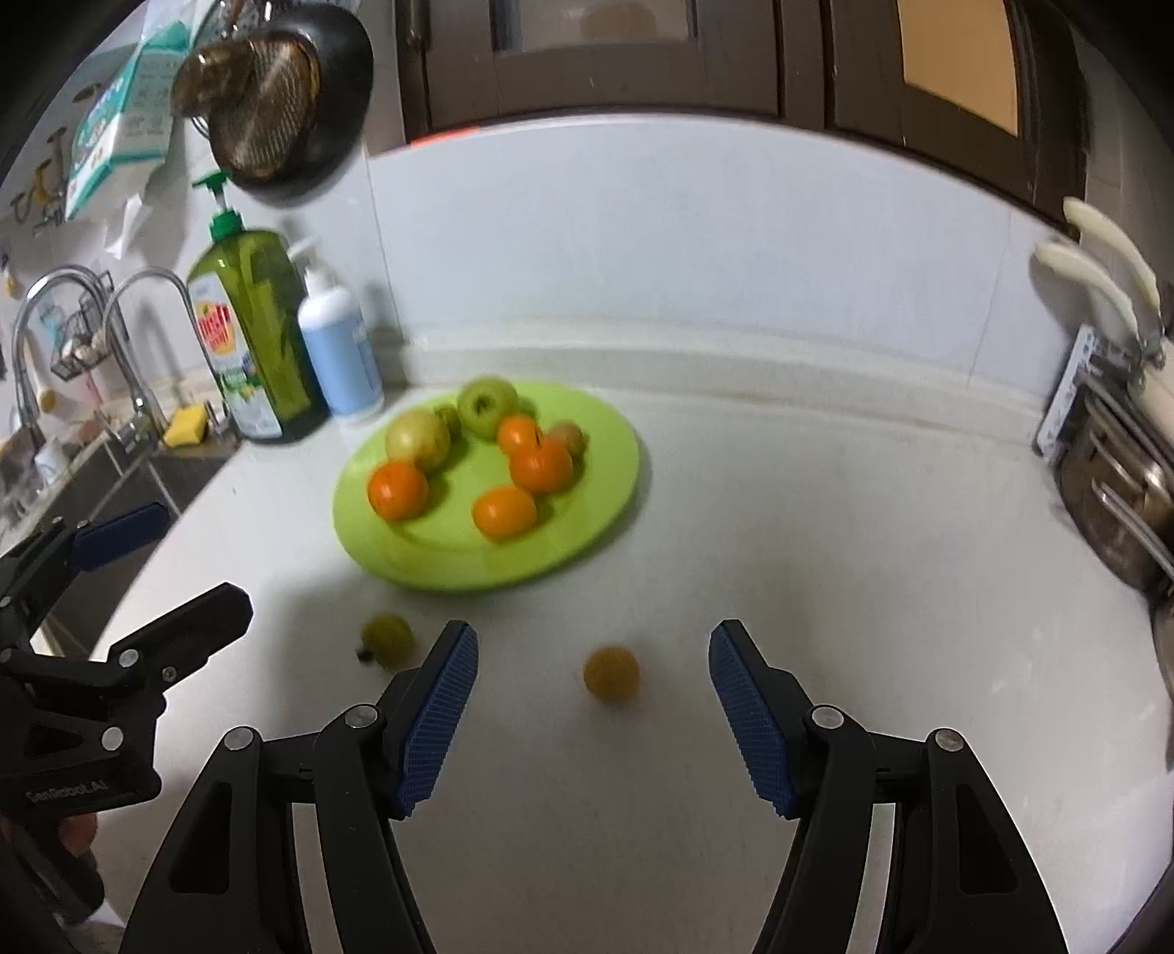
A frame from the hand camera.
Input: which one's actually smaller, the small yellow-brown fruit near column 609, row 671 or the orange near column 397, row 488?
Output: The small yellow-brown fruit.
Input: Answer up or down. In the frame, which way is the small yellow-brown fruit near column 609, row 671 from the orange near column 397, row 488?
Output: Down.
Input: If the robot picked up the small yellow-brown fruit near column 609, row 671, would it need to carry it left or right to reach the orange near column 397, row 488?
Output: Left.
